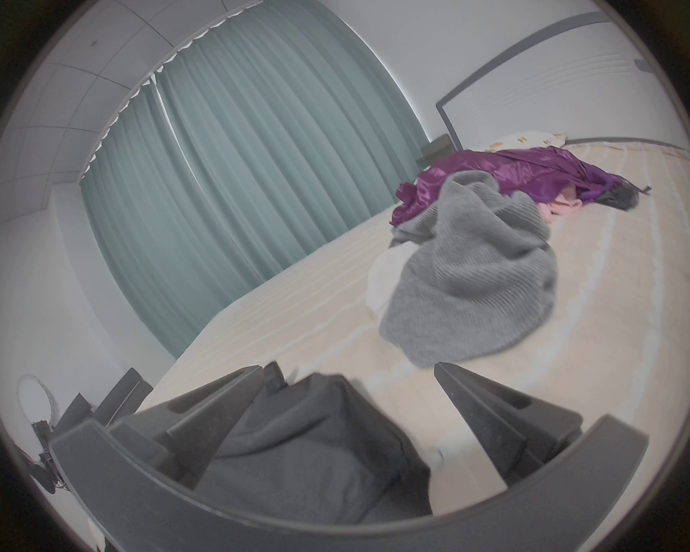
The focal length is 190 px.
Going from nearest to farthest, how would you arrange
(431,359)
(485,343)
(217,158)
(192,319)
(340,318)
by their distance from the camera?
1. (485,343)
2. (431,359)
3. (340,318)
4. (217,158)
5. (192,319)

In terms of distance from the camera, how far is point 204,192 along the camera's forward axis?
1.15m

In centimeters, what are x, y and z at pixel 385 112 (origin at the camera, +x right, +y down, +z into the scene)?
(31.1, -124.9, 111.9)

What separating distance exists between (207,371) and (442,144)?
5.479 feet

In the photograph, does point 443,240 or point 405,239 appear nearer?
point 443,240

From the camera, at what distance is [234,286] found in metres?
1.47

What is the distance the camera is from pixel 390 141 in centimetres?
121.7

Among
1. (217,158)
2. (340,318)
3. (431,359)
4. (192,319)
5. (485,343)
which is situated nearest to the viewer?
(485,343)

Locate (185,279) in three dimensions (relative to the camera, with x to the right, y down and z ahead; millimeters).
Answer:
(-1473, 33, 1399)

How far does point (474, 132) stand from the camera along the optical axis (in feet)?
2.51

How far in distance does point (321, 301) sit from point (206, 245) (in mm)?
1478

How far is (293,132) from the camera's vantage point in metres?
1.10

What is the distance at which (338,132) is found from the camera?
1138 mm

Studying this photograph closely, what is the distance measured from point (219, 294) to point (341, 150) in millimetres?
1565

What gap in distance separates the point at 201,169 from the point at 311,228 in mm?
1003

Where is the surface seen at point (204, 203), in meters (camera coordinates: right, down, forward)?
(-1.103, -0.568, 1.196)

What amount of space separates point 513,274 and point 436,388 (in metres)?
0.10

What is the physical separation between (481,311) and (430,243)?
0.09 metres

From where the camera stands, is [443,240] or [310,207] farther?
[310,207]

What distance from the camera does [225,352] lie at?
411 millimetres

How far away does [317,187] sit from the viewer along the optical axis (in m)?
1.26

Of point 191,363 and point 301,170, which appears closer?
point 191,363

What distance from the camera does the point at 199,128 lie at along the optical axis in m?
0.96
